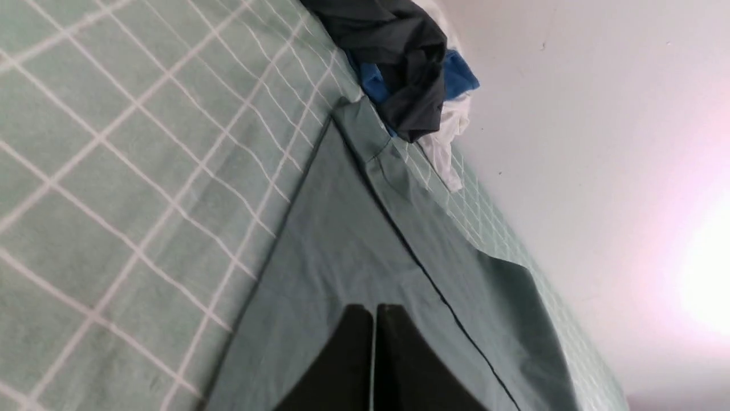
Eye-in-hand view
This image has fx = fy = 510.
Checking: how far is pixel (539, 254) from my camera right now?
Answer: 943 millimetres.
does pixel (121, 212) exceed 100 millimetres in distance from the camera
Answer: Yes.
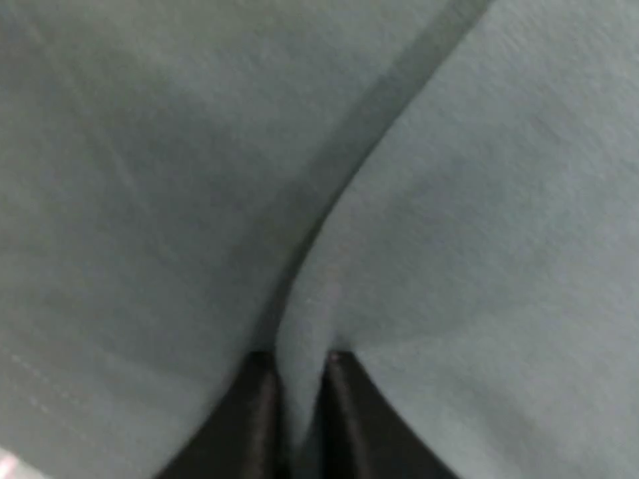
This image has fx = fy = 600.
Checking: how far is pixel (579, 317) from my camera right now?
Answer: 112 millimetres.
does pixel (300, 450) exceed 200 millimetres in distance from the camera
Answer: No.
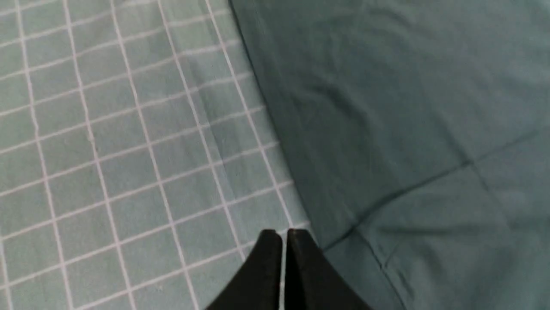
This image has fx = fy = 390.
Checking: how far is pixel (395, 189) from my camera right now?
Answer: 330 millimetres.
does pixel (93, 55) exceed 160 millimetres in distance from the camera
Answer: Yes.
